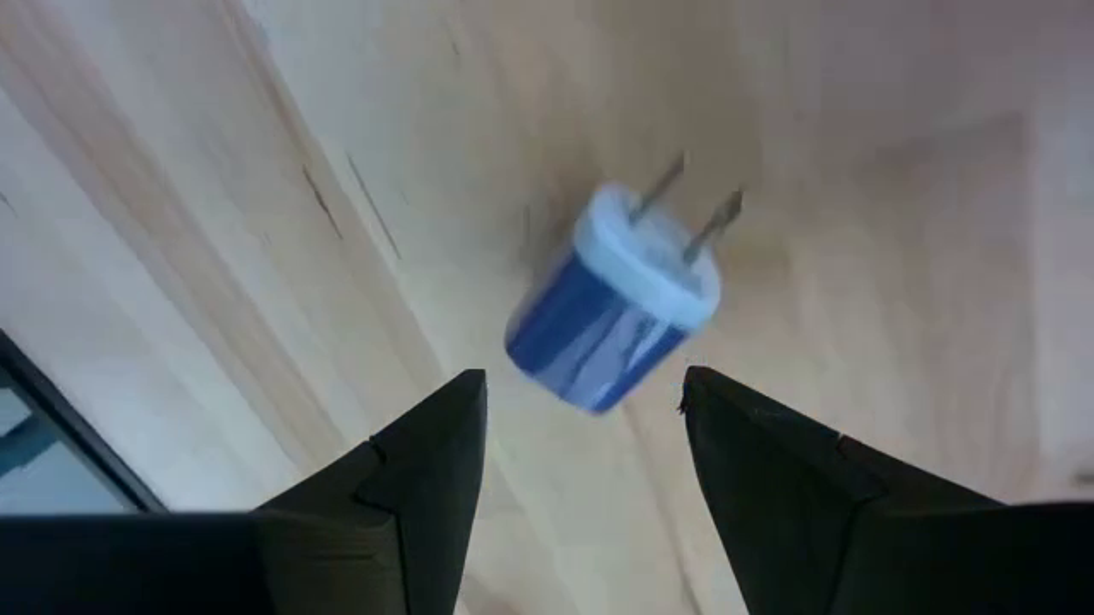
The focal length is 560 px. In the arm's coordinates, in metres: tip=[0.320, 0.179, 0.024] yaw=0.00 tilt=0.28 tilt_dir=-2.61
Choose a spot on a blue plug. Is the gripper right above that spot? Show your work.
Blue plug: pixel (614, 303)
Where the gripper would land: (601, 398)
Error right in the image ≈ 0.001 m
Error up in the image ≈ 0.022 m
Image right, in the arm's axes = (cos(yaw), sin(yaw)) = (cos(0.00), sin(0.00)) = (1.000, 0.000)
Image up, in the arm's axes = (-sin(yaw), cos(yaw)) = (0.000, 1.000)
Move = error right × image right + error up × image up = 0.001 × (1.000, 0.000) + 0.022 × (0.000, 1.000) = (0.001, 0.022) m
Target = tip + move = (0.320, 0.179) + (0.001, 0.022) = (0.321, 0.201) m
Distance to move = √(0.001² + 0.022²) = 0.022 m
Lined up (within 0.02 m)? 0.022 ≥ 0.02, so no
